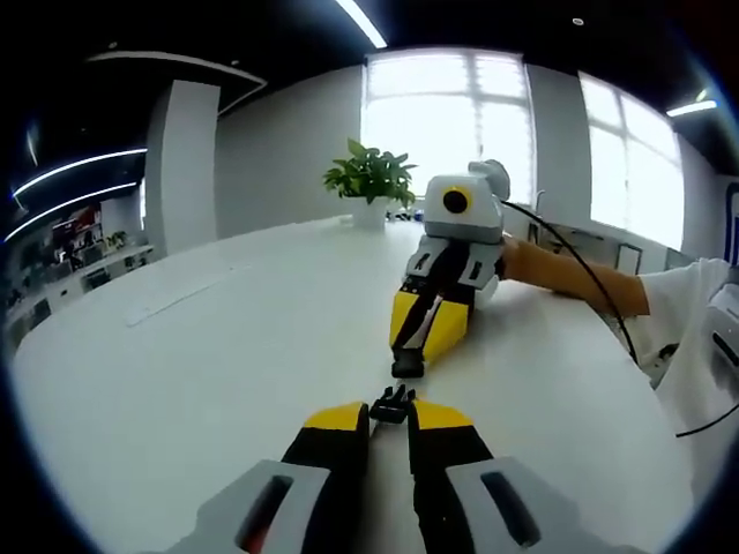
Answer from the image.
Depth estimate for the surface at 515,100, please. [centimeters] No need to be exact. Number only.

161

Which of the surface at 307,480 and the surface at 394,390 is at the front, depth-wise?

surface at 307,480

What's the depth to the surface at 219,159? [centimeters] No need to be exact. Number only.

261

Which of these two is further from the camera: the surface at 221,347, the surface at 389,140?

surface at 389,140

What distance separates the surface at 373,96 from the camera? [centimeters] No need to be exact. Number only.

202

